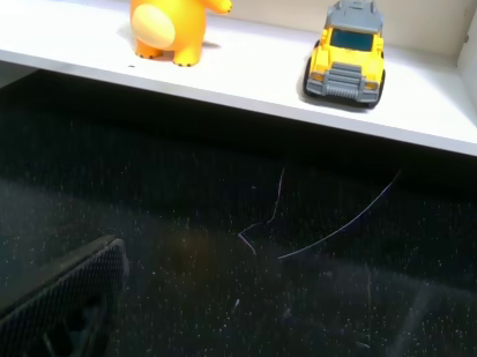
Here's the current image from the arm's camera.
[request] please estimate depth for the yellow toy truck
(Unit: m)
[reply] 0.282 m
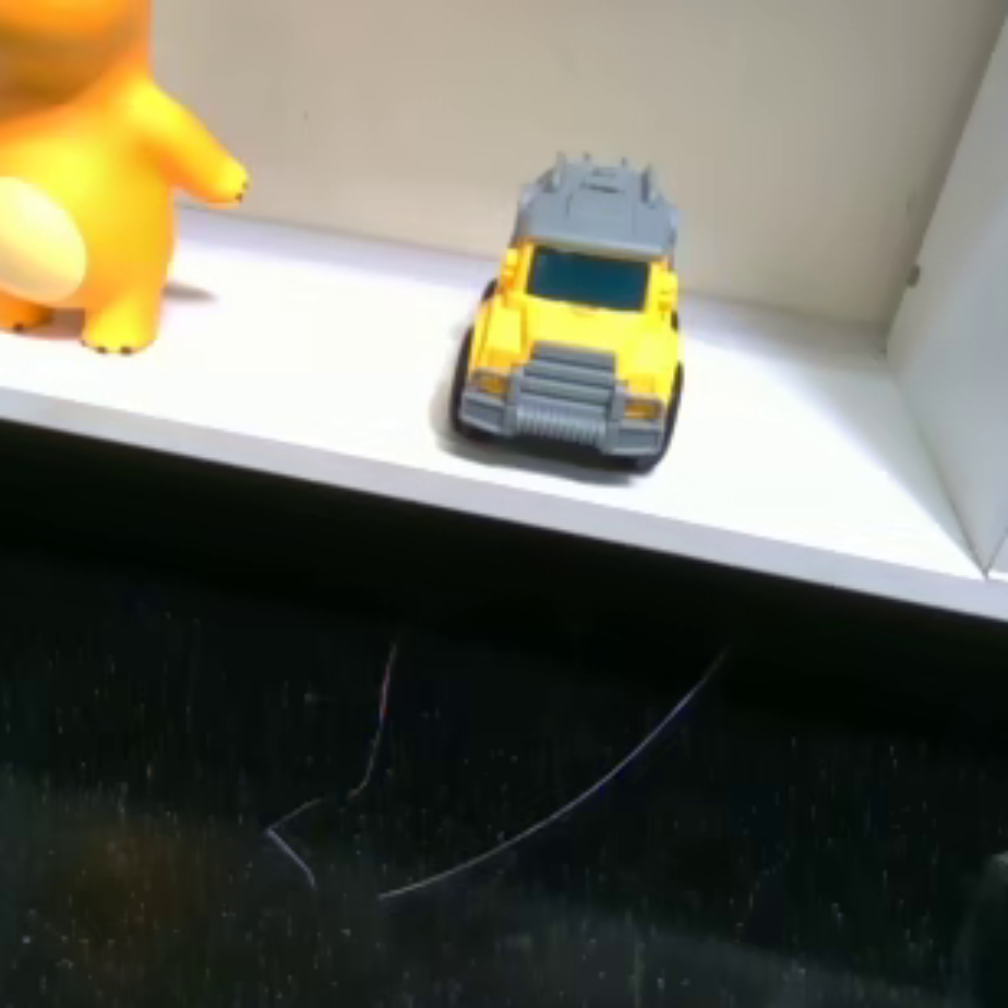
[request] please estimate depth for the yellow toy truck
(Unit: m)
[reply] 0.281 m
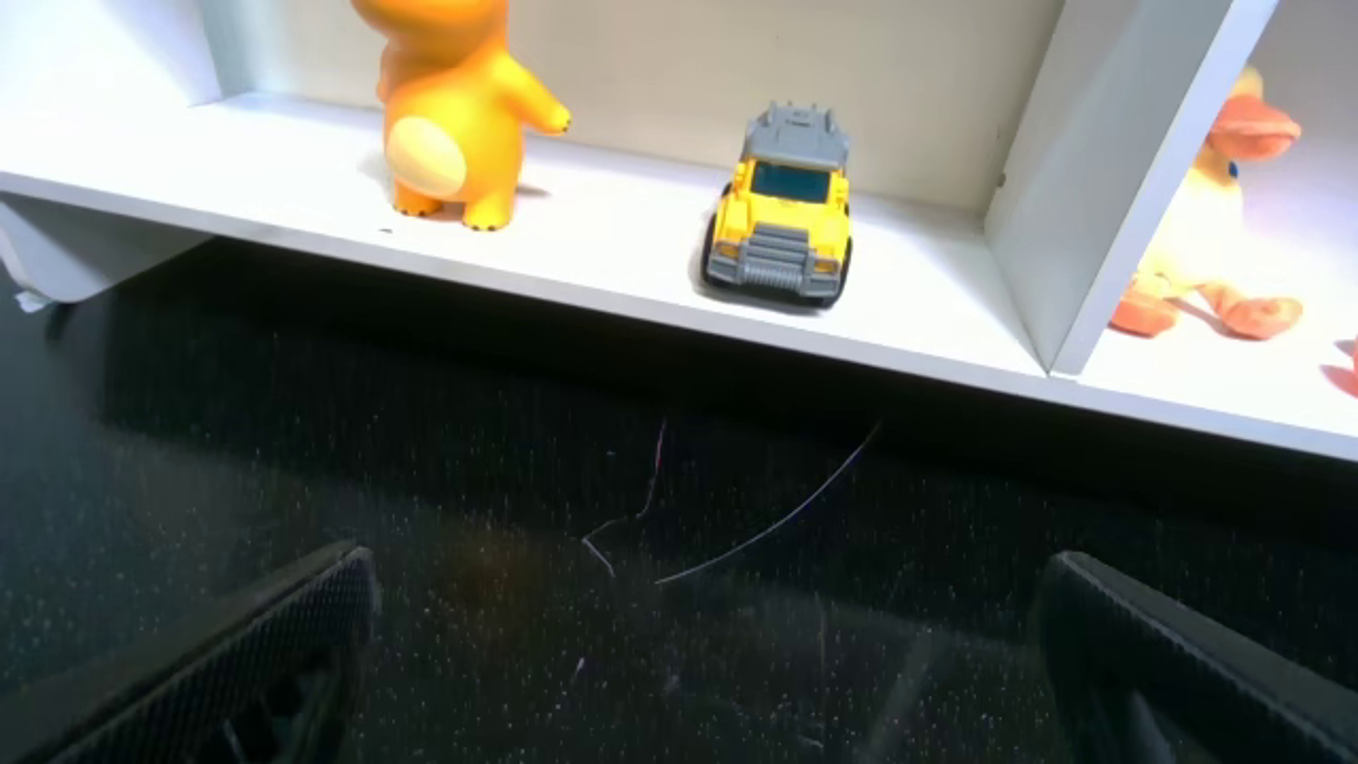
[request] please estimate depth for the yellow duck plush at (1199, 234)
(Unit: m)
[reply] 0.314 m
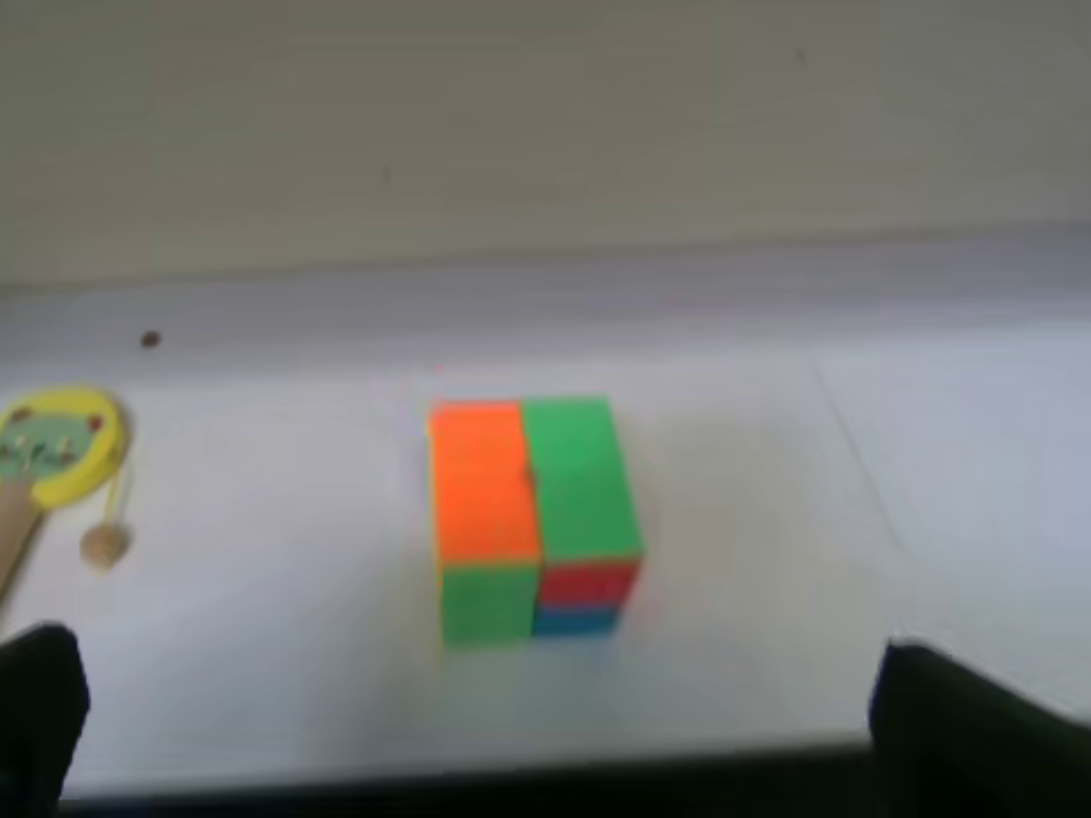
[request] please estimate depth for the orange-and-green block
(Unit: m)
[reply] 0.187 m
